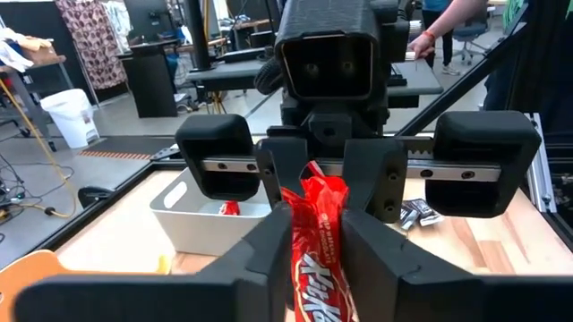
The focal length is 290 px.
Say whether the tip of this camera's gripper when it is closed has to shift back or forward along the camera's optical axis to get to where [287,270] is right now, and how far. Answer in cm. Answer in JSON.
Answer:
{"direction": "back", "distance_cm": 2.5}

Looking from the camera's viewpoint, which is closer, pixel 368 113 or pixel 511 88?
pixel 368 113

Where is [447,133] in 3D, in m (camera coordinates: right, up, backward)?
(0.077, 0.014, -0.140)

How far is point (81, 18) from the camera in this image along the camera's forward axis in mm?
4137

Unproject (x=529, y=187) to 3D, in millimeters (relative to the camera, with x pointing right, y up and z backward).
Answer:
(362, -36, -432)

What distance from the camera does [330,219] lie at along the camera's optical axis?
0.10 metres

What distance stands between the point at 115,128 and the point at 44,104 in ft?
2.56

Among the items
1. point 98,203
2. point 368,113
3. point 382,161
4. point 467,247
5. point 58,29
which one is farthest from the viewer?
point 58,29

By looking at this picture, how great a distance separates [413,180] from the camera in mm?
510

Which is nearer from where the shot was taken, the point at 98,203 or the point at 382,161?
the point at 382,161

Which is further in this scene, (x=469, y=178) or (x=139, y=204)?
(x=139, y=204)

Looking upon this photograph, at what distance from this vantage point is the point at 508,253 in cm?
34.8

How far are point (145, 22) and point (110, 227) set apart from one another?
3921 mm

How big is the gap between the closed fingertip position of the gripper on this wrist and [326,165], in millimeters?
54

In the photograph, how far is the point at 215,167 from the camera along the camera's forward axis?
0.19 meters

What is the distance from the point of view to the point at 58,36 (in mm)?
3895

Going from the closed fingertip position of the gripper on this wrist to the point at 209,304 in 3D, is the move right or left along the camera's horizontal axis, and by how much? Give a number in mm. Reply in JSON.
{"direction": "left", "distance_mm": 20}

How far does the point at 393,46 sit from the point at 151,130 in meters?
3.88

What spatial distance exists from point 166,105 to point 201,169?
405.2 centimetres

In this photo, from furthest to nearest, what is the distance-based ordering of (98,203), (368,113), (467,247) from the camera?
(98,203) > (467,247) > (368,113)

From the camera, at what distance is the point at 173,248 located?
43.5cm

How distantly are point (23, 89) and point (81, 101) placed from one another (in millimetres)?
504

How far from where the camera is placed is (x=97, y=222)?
1.705 ft

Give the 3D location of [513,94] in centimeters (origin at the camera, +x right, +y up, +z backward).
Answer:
(34.5, 10.6, -44.1)

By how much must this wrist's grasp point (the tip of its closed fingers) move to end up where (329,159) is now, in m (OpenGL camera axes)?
(0.013, 0.021, -0.055)

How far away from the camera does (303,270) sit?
0.10 m

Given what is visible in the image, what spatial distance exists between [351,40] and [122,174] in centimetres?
286.6
